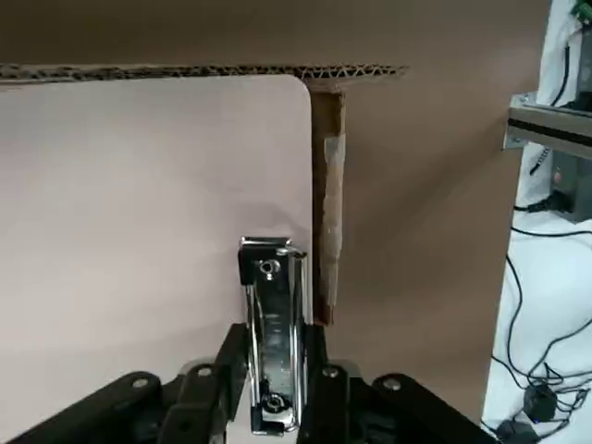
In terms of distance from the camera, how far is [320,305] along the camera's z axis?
351 millimetres

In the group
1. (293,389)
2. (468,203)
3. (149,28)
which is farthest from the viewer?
(468,203)

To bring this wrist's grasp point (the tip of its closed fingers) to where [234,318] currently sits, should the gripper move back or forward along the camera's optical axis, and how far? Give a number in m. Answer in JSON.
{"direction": "forward", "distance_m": 0.037}

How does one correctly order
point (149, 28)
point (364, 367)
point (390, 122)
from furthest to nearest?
point (364, 367) → point (390, 122) → point (149, 28)

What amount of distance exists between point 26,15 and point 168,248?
365 mm

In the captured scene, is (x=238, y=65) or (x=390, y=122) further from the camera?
(x=390, y=122)

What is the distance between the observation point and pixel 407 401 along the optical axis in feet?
0.31

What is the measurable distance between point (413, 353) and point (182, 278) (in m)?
0.59

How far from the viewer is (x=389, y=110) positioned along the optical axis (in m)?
0.47

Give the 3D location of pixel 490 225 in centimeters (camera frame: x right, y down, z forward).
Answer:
(31.2, -0.3, 57.7)

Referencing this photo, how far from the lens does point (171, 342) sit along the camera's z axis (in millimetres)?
211

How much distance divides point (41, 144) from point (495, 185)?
22.38 inches

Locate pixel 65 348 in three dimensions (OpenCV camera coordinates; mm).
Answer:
(-139, 73, 213)

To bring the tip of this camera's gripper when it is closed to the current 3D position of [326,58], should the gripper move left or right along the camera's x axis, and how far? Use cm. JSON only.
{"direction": "right", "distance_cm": 4.3}

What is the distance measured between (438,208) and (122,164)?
478 mm

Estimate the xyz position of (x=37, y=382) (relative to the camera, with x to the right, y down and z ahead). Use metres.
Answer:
(-0.159, 0.095, 0.218)

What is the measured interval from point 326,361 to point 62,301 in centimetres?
16.8

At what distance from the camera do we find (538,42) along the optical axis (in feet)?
1.53

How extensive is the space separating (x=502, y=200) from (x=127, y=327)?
558 millimetres

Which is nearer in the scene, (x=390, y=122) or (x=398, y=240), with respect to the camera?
(x=390, y=122)

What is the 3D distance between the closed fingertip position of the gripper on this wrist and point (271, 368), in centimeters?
1.4

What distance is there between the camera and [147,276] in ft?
0.65

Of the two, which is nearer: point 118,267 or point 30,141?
point 30,141

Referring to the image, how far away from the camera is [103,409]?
0.300ft

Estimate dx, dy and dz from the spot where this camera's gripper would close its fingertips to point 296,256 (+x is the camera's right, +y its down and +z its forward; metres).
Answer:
(0.008, -0.038, 0.004)

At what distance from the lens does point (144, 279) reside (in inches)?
7.81

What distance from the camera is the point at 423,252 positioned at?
0.58 metres
